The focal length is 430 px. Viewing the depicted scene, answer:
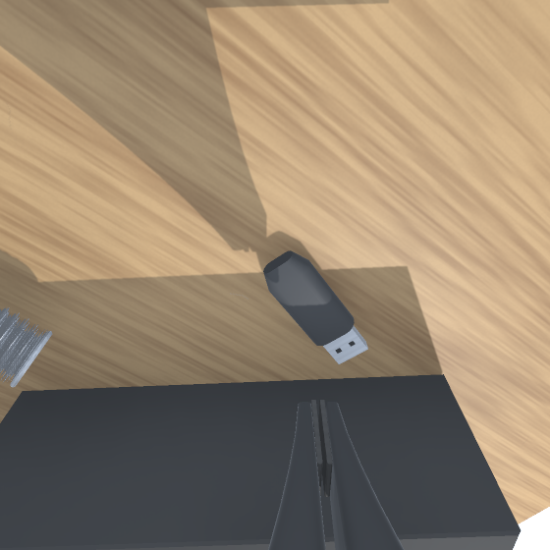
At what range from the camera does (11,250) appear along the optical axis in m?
0.135

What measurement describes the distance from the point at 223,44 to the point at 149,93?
2.3cm

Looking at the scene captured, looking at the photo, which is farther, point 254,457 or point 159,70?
point 254,457

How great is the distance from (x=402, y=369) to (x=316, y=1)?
0.123m

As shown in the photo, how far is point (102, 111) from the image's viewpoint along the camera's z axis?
0.115m

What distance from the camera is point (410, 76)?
4.37 inches

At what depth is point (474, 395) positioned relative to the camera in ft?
0.554

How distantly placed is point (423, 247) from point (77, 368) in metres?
0.131

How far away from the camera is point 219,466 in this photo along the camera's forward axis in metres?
0.133

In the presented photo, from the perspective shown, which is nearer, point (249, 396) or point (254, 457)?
point (254, 457)

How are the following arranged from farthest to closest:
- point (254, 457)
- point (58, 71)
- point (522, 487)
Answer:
point (522, 487) → point (254, 457) → point (58, 71)

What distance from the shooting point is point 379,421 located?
0.144 metres

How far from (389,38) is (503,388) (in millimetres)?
134

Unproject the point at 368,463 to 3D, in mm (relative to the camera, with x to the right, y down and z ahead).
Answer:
(29, 57, 131)

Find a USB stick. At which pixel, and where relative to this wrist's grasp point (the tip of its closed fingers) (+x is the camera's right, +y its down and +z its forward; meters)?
(313, 305), offset (0.001, -0.028, 0.021)

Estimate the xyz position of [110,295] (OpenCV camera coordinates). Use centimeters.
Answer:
(-5.5, 0.7, 14.4)

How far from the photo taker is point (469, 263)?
139mm

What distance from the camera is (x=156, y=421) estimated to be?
149 millimetres
